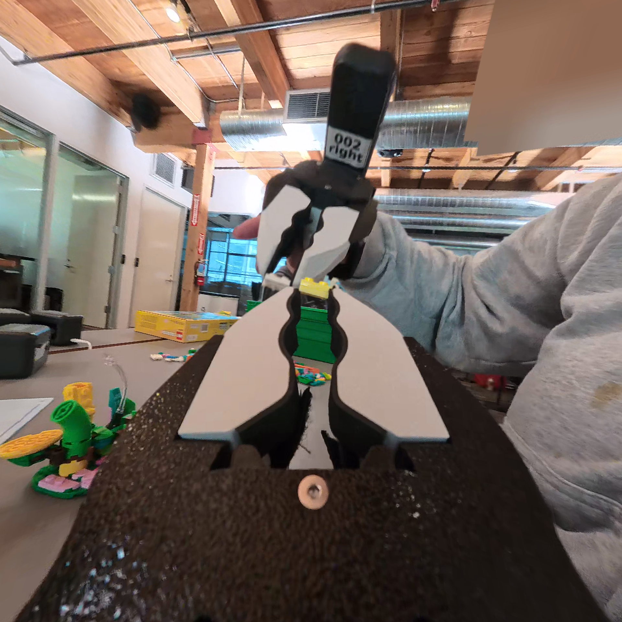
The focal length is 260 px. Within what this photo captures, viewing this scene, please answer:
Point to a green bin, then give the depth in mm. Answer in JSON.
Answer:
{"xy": [311, 333], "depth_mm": 672}

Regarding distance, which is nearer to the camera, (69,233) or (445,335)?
(445,335)

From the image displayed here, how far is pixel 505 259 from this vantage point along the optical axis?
0.299m

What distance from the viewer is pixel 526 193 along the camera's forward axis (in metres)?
3.997

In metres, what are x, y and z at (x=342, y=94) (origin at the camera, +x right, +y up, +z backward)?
(0.023, 0.158, -0.191)

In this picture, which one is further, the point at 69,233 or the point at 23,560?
the point at 69,233

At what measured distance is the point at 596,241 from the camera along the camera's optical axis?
0.215 meters

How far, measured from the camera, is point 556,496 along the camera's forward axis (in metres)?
0.142

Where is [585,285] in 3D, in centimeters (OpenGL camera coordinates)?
(21.5, 2.0, -20.4)

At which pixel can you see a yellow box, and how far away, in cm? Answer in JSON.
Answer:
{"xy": [181, 325], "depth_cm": 66.8}

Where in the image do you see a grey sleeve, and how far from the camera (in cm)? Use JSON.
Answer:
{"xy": [454, 296], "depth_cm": 32.6}

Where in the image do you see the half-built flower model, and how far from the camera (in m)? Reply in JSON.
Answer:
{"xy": [67, 447], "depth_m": 0.177}

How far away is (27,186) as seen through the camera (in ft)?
9.867

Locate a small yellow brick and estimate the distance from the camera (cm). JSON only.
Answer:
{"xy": [314, 288], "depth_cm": 13.6}

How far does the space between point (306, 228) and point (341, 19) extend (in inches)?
132.28

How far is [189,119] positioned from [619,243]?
4.890 meters

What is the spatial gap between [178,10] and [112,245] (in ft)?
9.914

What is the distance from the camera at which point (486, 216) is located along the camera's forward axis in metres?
4.618

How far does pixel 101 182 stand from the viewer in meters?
3.890

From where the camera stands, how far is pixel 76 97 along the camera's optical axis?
127.03 inches

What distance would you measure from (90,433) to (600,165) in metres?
5.581

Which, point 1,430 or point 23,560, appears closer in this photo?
point 23,560
